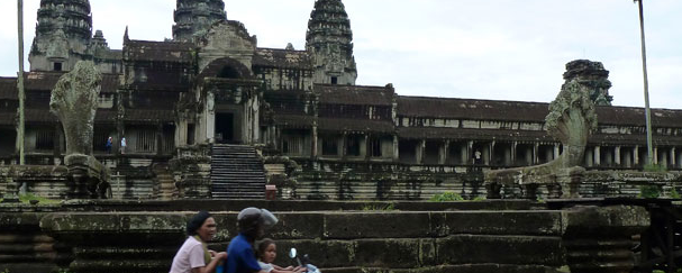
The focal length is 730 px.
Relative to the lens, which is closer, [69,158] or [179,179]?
[69,158]

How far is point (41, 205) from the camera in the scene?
12.4m

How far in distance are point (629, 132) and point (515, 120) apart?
847 cm

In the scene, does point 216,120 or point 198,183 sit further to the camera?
point 216,120

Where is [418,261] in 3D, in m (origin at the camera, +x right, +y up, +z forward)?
(0.86, -1.39, 8.09)

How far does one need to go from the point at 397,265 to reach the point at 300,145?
32.9 metres

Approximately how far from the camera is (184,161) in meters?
31.3

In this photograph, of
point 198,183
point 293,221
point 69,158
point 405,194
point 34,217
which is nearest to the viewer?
point 293,221

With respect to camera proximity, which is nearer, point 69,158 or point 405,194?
point 69,158

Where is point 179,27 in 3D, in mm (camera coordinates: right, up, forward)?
(-15136, 10209, 68932)

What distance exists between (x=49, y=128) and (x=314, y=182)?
1517cm

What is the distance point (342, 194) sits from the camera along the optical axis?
3485 centimetres

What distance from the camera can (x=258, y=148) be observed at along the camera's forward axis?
34.3 m

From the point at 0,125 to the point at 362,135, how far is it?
62.0 ft

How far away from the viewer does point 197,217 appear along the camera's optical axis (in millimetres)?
5872

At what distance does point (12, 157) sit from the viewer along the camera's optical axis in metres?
37.0

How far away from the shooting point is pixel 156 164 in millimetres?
35790

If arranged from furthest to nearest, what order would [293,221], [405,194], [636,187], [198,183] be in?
[405,194] > [198,183] > [636,187] > [293,221]

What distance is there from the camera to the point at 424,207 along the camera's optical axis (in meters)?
13.7

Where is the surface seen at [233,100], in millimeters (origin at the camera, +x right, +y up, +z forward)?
(-5418, 1809, 36916)

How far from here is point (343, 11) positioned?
64.5 m

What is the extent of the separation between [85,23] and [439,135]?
36553mm

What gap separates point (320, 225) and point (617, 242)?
3681 mm
